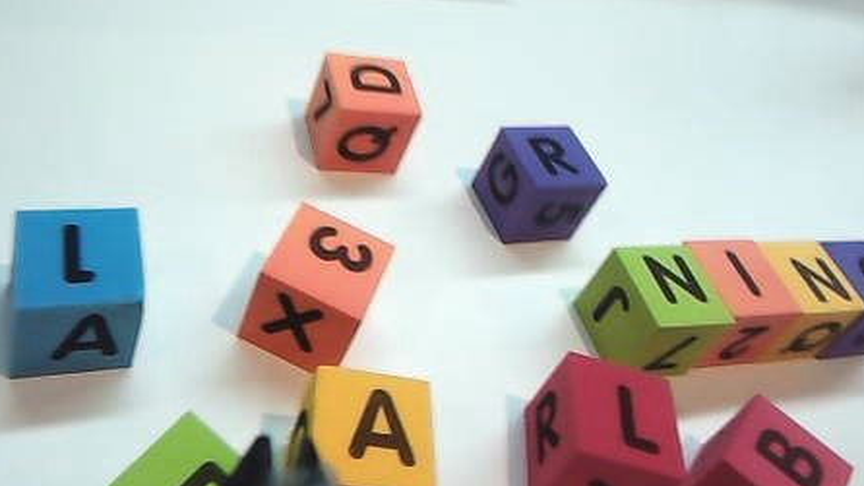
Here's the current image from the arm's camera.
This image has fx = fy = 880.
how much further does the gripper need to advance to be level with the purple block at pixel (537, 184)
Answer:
34.7 cm more.
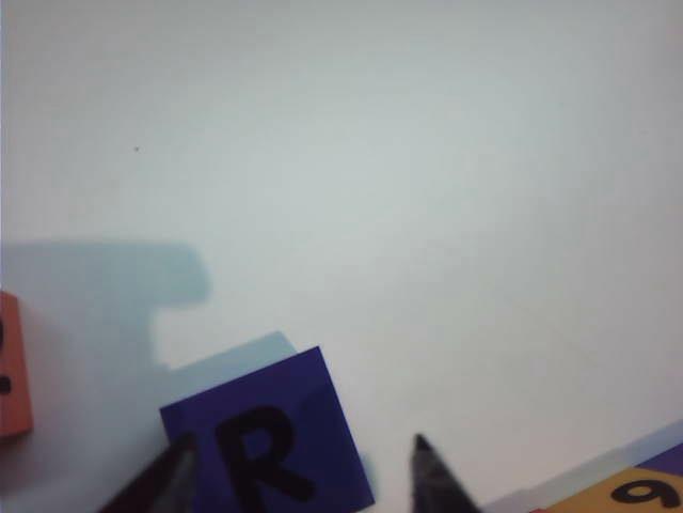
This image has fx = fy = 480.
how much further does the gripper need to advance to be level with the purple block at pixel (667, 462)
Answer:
8.2 cm more.
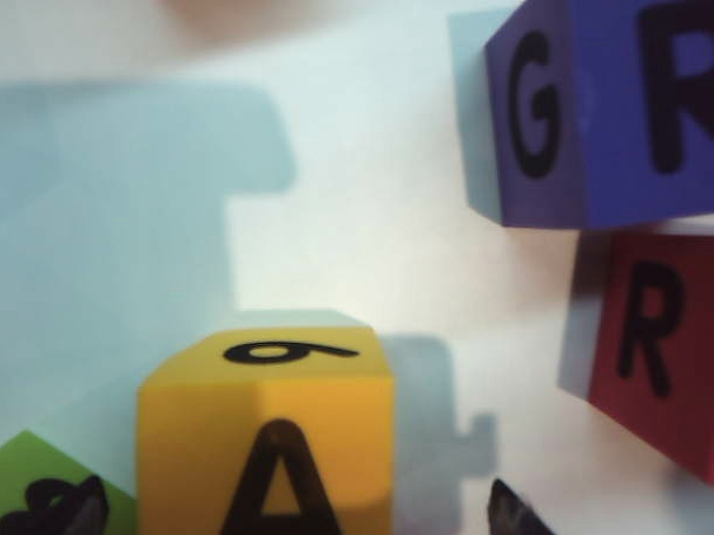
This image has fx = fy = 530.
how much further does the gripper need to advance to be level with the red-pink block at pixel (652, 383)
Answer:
3.7 cm more.
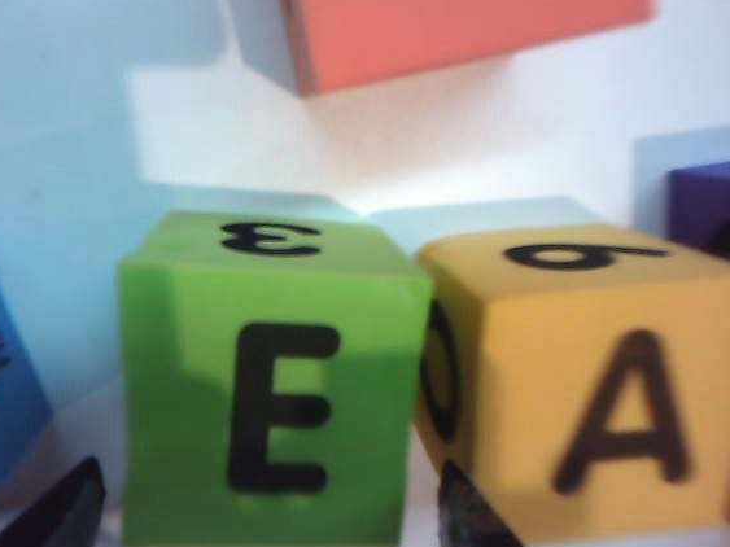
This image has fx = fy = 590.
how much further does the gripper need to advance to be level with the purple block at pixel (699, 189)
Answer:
6.0 cm more.
